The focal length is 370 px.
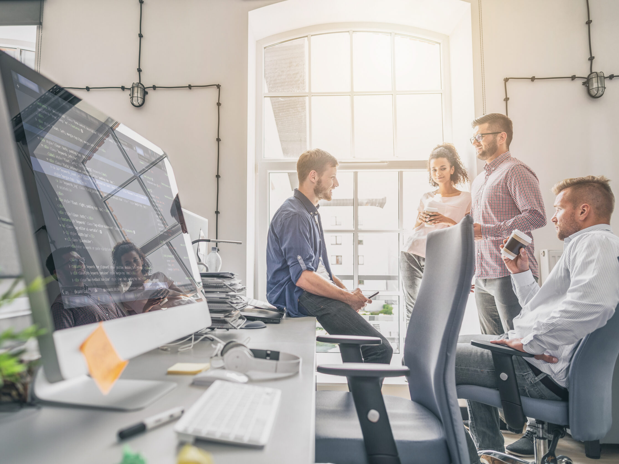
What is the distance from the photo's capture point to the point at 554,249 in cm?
261

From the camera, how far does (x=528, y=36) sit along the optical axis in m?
2.79

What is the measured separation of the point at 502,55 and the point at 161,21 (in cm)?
260

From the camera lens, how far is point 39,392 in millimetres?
536

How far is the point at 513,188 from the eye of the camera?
2296 millimetres

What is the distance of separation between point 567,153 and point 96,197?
10.0ft

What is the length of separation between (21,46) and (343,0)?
2802 millimetres

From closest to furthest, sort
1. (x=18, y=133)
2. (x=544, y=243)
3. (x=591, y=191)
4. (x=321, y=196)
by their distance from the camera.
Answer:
(x=18, y=133) → (x=591, y=191) → (x=321, y=196) → (x=544, y=243)

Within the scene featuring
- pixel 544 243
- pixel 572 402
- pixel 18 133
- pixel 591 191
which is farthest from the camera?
pixel 544 243

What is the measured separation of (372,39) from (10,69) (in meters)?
3.10

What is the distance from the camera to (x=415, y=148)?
301 cm

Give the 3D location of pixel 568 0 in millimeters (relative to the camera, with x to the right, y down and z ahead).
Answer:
(1905, -1710, 2796)

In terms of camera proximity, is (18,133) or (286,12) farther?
(286,12)

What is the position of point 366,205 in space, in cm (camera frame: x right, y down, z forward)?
(45, -21, 293)

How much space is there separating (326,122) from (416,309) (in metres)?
2.11

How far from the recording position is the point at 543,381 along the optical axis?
1.37 metres

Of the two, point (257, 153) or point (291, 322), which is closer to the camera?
point (291, 322)

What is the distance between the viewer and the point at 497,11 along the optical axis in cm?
279

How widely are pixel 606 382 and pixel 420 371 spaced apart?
2.33ft

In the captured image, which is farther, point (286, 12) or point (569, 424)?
point (286, 12)

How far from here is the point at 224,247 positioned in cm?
267

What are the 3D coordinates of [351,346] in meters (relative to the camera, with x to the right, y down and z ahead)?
(0.15, 0.41, 1.34)

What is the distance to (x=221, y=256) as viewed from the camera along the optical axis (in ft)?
8.70
